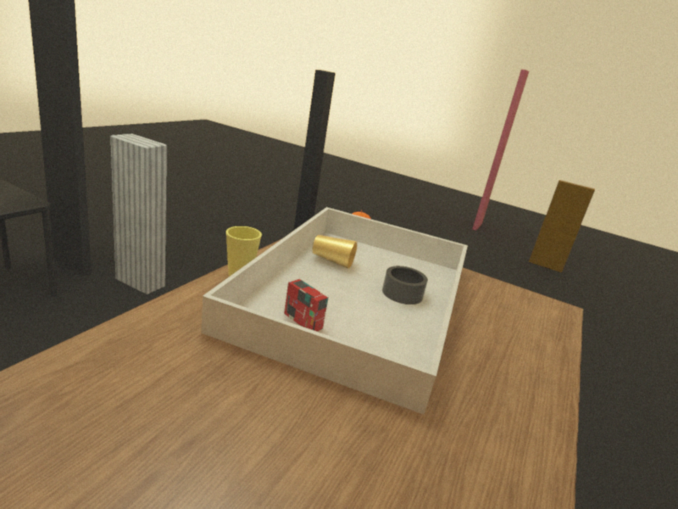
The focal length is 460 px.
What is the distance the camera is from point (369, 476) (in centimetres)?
59.2

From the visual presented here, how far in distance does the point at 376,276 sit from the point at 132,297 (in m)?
1.615

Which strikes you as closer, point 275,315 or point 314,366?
point 314,366

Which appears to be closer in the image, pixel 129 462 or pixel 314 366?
pixel 129 462

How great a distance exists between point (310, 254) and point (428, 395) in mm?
563

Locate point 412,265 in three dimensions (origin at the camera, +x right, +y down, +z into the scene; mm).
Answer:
(194, 28, 1218)

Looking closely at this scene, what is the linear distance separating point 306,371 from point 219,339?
165 millimetres

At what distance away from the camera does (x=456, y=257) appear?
1.224 meters

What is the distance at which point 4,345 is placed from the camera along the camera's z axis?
1.827 metres

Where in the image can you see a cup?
(241,248)

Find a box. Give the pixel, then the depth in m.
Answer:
(305,305), 0.849 m

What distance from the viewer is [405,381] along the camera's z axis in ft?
2.305

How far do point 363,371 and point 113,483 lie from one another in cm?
36.3

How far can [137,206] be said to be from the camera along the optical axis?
7.086 ft

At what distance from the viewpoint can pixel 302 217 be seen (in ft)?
8.753

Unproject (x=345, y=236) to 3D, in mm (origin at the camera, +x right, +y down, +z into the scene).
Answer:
(18, -52, 1309)

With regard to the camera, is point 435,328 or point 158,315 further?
point 435,328

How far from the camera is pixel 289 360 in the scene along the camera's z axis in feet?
2.504

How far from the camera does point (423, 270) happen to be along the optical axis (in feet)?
3.937
